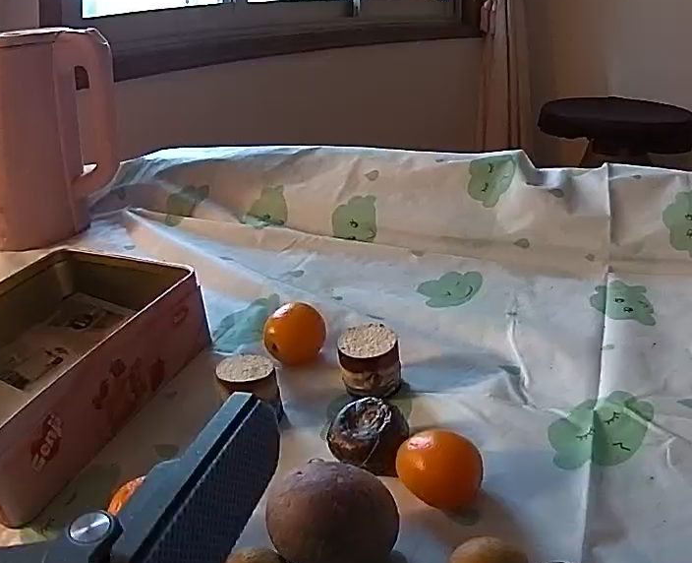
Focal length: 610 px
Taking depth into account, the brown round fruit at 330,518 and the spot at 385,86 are 1974 mm apart.
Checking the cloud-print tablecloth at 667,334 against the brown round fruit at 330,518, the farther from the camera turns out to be the cloud-print tablecloth.
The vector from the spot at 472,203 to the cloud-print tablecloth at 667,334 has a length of 211 mm.
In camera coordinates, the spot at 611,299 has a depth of 391 mm.
